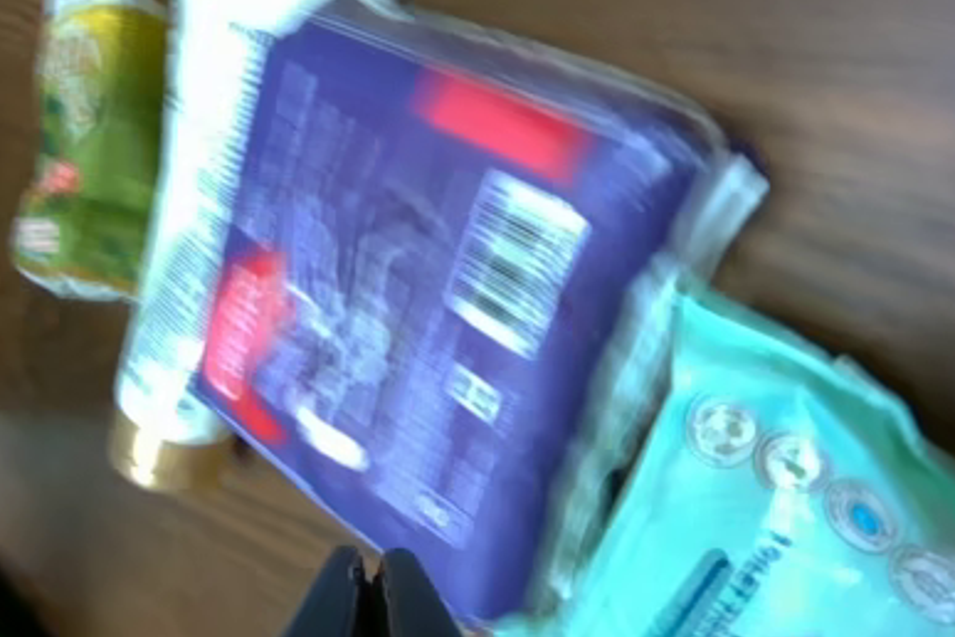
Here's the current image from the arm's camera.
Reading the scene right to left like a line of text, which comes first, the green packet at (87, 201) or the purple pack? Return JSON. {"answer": "the purple pack"}
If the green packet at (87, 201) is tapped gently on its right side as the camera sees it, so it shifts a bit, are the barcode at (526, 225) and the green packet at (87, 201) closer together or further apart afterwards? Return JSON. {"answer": "further apart"}
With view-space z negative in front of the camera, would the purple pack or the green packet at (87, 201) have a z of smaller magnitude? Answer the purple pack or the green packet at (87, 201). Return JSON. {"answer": "the purple pack"}
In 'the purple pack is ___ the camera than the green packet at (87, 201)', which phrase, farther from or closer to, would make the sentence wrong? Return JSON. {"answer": "farther from"}
